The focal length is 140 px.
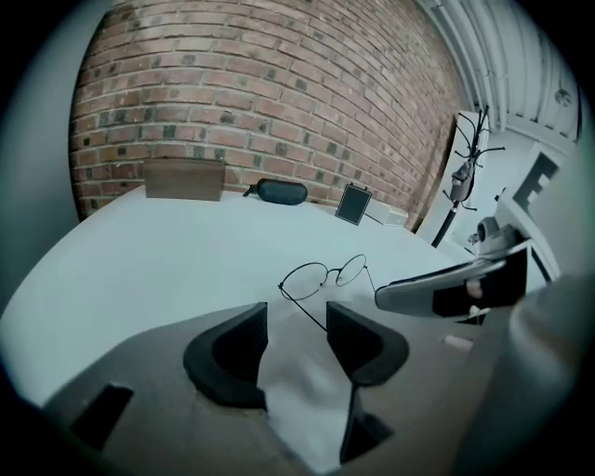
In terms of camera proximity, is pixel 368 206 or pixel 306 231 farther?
pixel 368 206

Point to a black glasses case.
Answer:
(278, 191)

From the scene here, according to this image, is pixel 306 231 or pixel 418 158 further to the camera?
pixel 418 158

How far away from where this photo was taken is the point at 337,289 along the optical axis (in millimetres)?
183

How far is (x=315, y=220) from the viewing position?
15.43 inches

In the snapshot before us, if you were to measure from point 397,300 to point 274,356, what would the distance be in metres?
0.114

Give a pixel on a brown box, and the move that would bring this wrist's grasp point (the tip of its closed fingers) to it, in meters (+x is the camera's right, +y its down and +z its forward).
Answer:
(184, 178), offset (-0.277, -0.185, 0.155)

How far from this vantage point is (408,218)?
1005mm

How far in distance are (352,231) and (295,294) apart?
0.297m

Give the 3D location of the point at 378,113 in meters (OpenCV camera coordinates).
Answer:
(0.360, -0.541, 0.460)

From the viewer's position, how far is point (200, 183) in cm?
28.7

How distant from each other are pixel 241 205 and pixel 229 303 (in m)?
0.274

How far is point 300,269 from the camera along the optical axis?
202mm

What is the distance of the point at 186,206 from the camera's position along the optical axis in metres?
0.264

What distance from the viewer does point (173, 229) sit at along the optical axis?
192mm

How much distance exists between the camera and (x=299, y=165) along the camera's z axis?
1.574ft

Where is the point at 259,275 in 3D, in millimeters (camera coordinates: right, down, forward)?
(-49, 52, 170)

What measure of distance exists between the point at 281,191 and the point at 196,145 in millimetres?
298

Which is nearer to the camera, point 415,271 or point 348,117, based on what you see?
point 415,271
